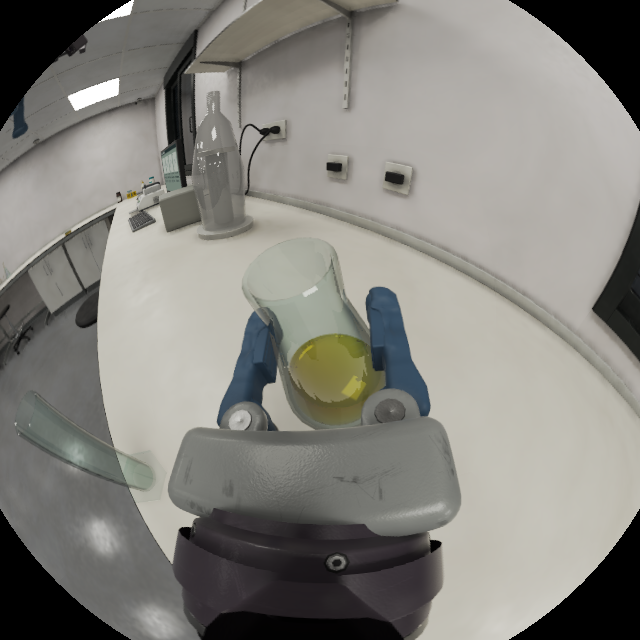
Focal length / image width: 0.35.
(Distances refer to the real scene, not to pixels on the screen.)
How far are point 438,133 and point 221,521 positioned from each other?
0.680 m

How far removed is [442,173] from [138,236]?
3.737 feet

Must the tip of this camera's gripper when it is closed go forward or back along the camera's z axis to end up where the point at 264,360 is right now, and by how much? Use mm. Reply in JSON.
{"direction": "back", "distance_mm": 28}

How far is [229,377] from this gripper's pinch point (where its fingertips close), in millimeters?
212

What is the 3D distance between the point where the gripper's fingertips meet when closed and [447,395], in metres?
0.248

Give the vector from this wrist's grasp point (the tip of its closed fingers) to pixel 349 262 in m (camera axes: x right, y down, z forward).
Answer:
(0.067, -0.131, 0.383)

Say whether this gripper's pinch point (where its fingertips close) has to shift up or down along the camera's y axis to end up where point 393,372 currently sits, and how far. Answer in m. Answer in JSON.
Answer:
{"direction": "down", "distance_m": 0.021}

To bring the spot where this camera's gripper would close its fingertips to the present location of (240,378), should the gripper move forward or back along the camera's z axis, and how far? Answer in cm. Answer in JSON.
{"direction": "back", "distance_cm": 3.4}

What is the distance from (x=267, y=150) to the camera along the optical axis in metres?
0.785

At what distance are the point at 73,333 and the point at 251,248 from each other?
2685 mm

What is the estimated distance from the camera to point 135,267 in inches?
19.68

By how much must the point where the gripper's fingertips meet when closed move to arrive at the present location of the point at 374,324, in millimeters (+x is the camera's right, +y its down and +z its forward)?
(22, 5, -29)

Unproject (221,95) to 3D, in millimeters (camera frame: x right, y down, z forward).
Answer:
(-574, -1308, 736)

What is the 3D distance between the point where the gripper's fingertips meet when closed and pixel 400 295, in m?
0.341

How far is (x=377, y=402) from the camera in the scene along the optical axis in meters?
0.064

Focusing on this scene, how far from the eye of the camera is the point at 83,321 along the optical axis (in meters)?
0.689

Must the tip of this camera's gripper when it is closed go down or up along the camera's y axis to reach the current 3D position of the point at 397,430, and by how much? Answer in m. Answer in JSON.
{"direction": "down", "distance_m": 0.027}

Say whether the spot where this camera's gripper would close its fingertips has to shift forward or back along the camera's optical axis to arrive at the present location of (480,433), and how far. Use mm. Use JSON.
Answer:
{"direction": "forward", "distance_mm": 93}

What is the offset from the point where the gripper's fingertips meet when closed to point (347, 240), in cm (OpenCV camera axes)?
(7.6, -22.1, 47.7)

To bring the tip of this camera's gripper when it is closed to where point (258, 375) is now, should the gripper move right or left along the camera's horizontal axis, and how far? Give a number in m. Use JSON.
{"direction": "left", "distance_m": 0.028}
